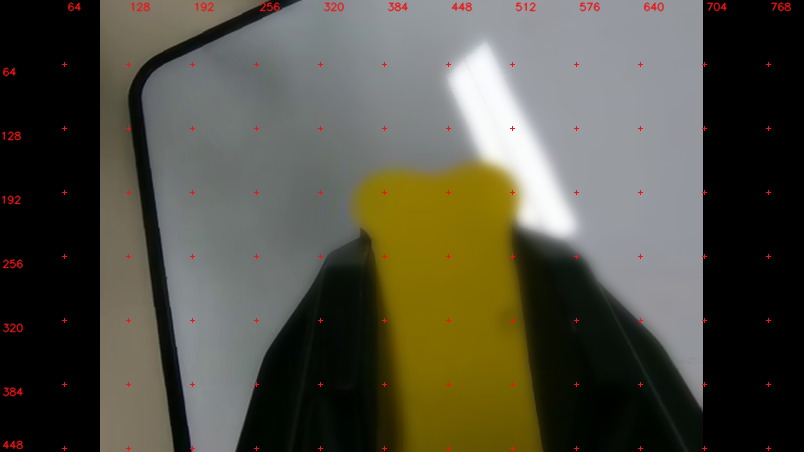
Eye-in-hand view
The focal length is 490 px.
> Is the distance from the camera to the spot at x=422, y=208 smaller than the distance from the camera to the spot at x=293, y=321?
no
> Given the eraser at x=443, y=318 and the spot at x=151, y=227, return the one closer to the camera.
the eraser at x=443, y=318
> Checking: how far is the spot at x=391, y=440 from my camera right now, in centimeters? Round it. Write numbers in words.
eight centimetres
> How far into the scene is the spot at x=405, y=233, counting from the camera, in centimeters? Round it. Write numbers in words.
nine centimetres
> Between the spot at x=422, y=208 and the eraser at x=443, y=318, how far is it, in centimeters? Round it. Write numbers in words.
two centimetres
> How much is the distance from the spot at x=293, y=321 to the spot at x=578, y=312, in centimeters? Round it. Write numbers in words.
four centimetres
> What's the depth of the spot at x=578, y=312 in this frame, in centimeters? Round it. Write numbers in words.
seven centimetres
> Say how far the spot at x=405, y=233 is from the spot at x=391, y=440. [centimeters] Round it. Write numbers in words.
four centimetres
